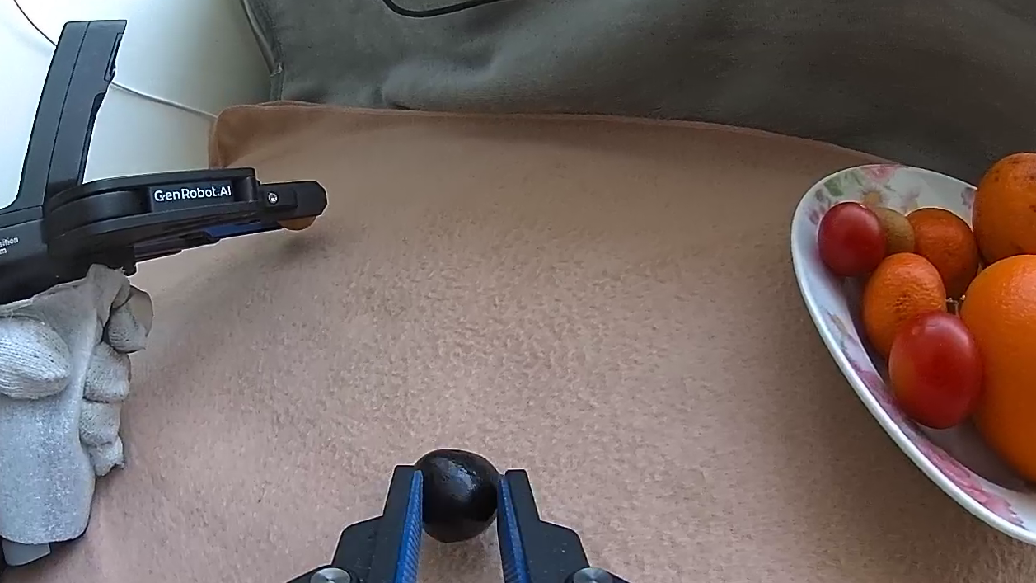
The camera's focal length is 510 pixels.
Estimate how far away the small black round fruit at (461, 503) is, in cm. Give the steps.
True size ~ 2.3 cm
Edges: (455, 449), (466, 540)
Apparent size = sqrt((466 - 455)**2 + (540 - 449)**2) = 92 px
Depth = focal length * true size / apparent size = 510 * 2.3 / 92 = 12.8 cm
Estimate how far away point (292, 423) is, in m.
0.183
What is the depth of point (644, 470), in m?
0.136
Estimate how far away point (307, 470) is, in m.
0.166
